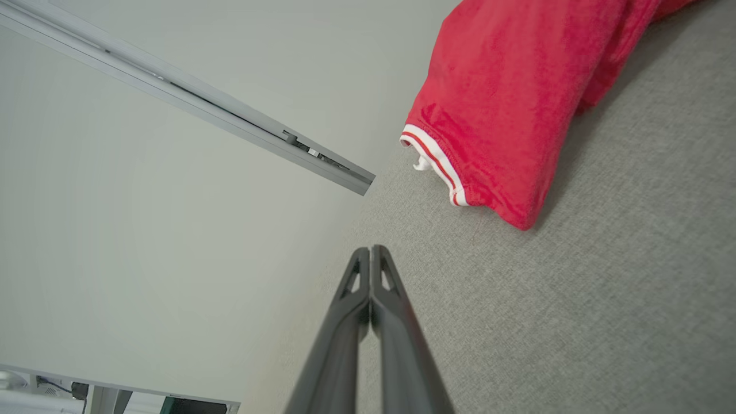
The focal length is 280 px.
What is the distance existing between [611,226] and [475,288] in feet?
0.283

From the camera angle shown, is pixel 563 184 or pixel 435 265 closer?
pixel 563 184

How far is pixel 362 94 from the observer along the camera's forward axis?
492mm

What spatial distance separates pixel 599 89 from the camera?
0.525ft

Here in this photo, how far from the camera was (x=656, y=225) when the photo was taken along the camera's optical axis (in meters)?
0.123

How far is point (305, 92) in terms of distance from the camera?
48.7 cm

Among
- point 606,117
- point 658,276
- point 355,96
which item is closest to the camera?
point 658,276

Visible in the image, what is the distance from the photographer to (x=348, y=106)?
1.638 ft

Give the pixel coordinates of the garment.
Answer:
[505,98]

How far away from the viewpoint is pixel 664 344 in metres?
0.106

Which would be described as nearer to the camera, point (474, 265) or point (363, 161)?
point (474, 265)

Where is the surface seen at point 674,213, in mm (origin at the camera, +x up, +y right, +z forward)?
(-3, 138, 119)

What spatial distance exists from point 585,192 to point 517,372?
106 mm

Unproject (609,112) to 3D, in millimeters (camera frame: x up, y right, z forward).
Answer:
(55, 144, 162)

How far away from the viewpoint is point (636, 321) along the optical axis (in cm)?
11.6

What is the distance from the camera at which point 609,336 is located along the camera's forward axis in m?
0.122

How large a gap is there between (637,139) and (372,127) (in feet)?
1.355
